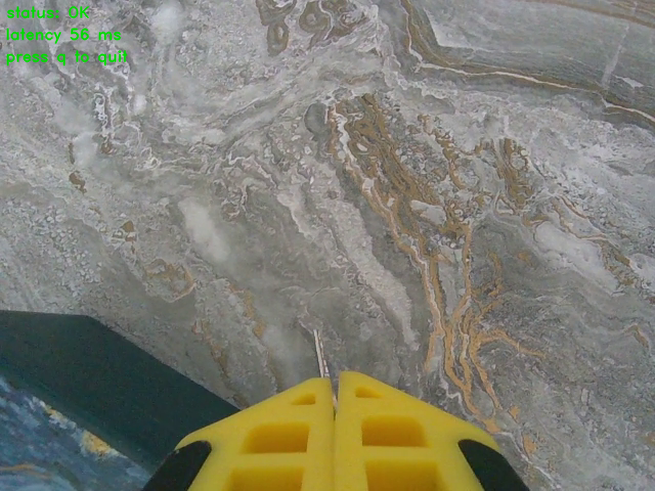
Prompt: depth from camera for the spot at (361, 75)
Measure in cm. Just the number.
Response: 18.7

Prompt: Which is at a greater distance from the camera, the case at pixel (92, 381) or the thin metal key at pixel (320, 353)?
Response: thin metal key

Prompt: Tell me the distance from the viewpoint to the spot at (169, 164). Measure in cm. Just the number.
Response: 18.0

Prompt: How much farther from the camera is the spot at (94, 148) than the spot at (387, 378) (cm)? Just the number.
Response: 2.4

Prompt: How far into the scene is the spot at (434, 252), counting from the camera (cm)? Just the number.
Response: 16.8

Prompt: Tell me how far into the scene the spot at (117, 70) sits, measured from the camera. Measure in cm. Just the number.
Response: 19.1

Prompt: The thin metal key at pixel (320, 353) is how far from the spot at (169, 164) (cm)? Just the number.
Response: 10.7

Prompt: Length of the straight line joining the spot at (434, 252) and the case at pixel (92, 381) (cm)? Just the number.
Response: 13.0

